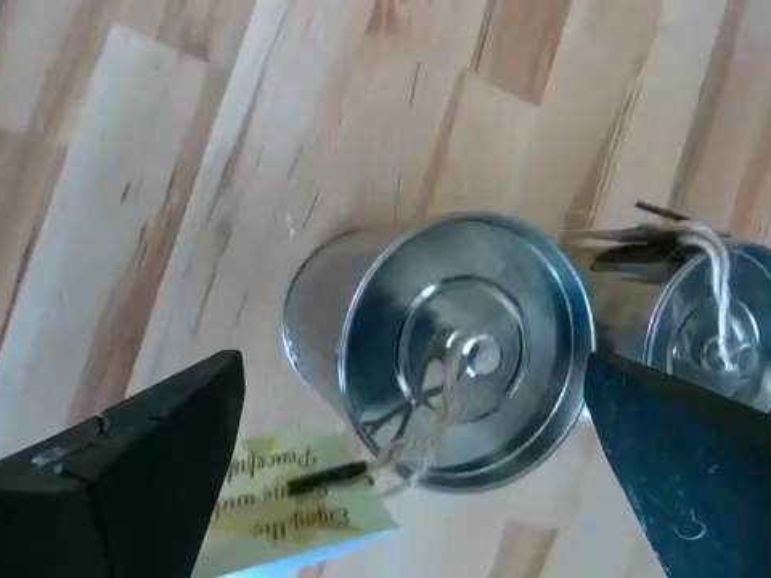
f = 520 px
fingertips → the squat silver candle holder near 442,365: 0.033 metres
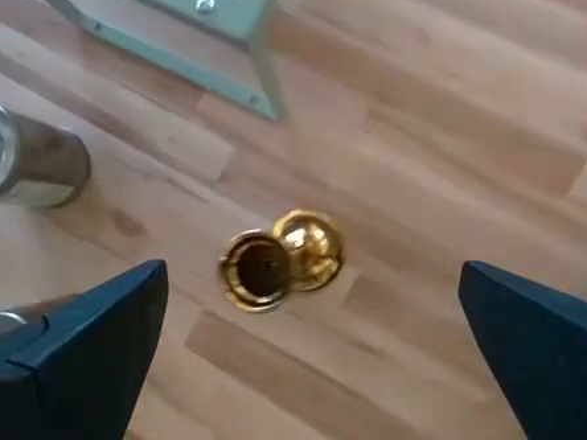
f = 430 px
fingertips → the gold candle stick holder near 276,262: 0.068 metres
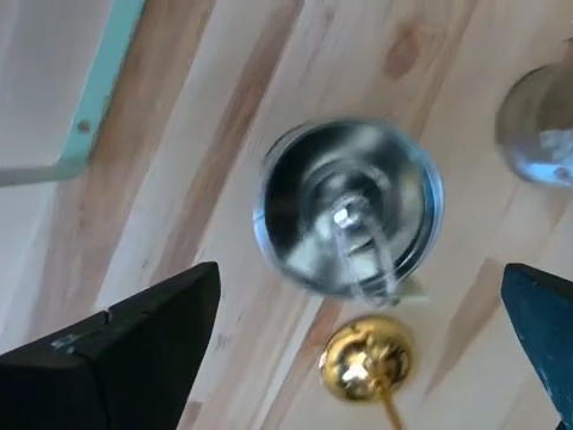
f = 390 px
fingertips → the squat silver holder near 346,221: 0.052 metres
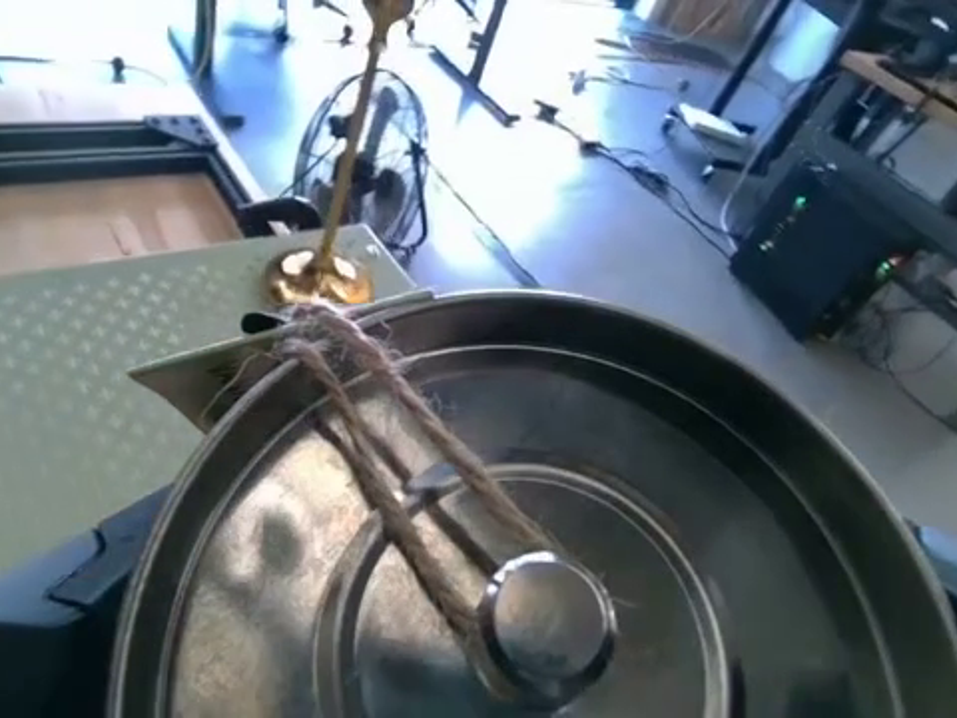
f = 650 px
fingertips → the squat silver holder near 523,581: 0.043 metres
